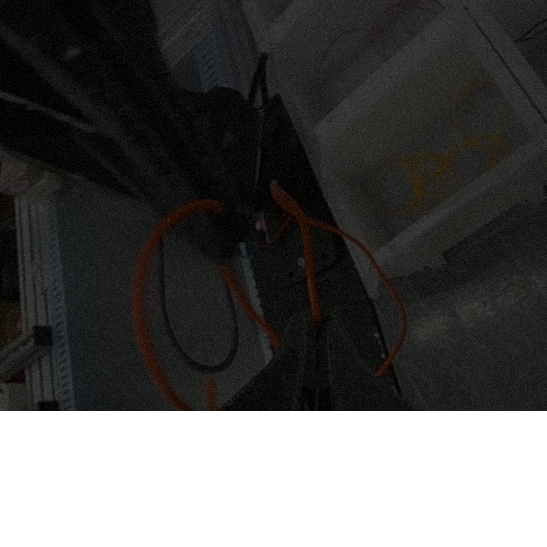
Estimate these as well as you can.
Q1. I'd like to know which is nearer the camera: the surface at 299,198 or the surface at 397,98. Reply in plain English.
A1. In this photo, of the surface at 299,198 and the surface at 397,98, the one closer to the camera is the surface at 397,98.

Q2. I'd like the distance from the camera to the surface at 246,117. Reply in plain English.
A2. In camera coordinates, the surface at 246,117 has a depth of 45.6 centimeters.

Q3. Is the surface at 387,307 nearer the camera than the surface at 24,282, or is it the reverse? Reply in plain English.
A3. Of the surface at 24,282 and the surface at 387,307, the one nearer the lens is the surface at 387,307.

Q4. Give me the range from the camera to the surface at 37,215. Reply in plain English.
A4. The depth of the surface at 37,215 is 91.0 centimeters.

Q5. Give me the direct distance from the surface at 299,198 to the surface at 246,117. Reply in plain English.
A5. Going straight from the surface at 299,198 to the surface at 246,117 covers 10.8 centimeters.

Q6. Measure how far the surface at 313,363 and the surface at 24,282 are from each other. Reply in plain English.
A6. The Euclidean distance from the surface at 313,363 to the surface at 24,282 measures 88.1 centimeters.

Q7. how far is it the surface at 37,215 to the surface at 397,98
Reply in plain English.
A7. The straight-line distance between the surface at 37,215 and the surface at 397,98 is 68.1 centimeters.

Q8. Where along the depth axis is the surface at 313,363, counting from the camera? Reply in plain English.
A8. The range from the camera to the surface at 313,363 is 11.1 centimeters.

